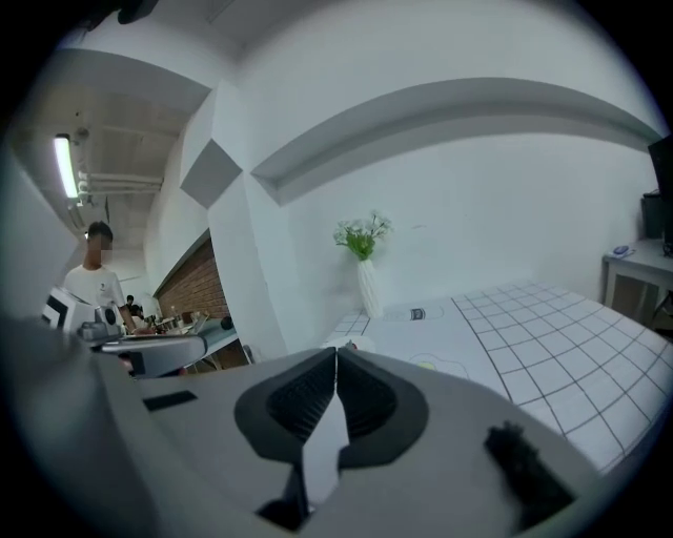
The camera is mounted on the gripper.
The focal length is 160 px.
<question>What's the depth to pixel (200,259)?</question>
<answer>119.6cm.</answer>
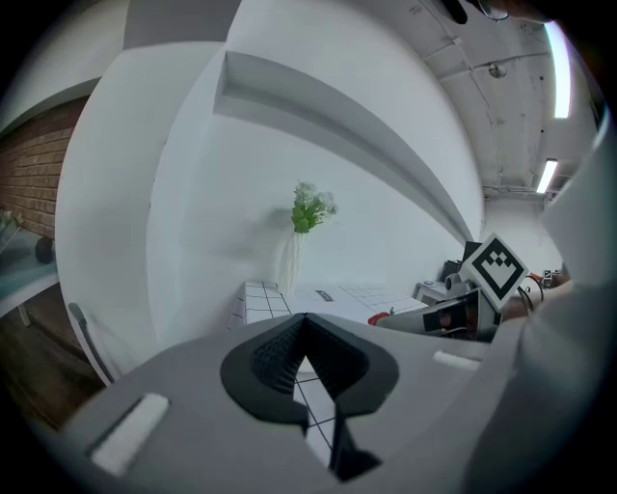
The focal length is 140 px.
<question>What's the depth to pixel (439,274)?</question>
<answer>126.7cm.</answer>
